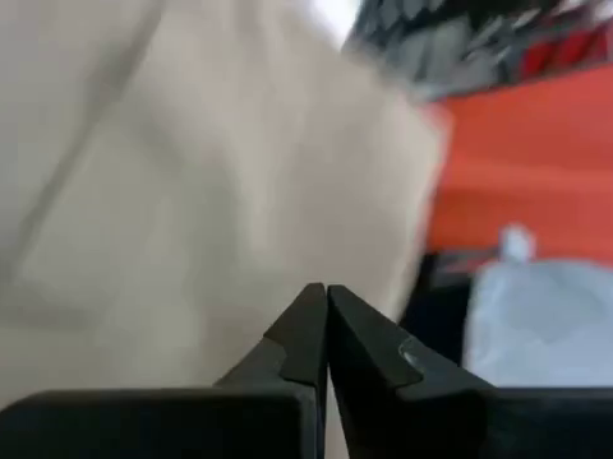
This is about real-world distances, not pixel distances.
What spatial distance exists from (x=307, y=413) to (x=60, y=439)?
2.2 cm

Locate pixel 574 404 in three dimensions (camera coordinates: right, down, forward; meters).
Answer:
(0.023, 0.015, 0.035)

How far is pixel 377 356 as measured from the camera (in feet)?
0.221

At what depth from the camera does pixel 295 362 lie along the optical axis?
0.065 m

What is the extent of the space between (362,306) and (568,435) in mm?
55

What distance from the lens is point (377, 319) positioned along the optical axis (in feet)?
0.272

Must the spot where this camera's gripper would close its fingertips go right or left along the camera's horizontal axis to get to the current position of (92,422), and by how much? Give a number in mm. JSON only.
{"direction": "left", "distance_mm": 23}

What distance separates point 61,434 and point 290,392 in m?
0.020

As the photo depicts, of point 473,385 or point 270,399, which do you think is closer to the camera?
point 270,399

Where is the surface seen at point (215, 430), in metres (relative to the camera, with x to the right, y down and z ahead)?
(-0.008, 0.017, 0.035)

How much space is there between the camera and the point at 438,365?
65 millimetres

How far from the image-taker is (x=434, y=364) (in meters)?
0.065

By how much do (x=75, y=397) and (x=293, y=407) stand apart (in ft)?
0.061

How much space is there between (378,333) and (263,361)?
0.023 metres

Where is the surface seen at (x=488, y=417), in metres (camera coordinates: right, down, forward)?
(0.016, 0.016, 0.036)

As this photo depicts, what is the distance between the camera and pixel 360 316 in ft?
0.277

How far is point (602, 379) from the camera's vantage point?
0.461 m

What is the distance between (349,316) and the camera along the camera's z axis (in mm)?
84

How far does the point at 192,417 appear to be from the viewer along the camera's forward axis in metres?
0.035

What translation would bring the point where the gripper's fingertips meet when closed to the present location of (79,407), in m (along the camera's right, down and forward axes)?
(-0.024, -0.005, -0.076)

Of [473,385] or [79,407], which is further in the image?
[473,385]

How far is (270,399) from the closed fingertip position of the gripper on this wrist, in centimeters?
7.6
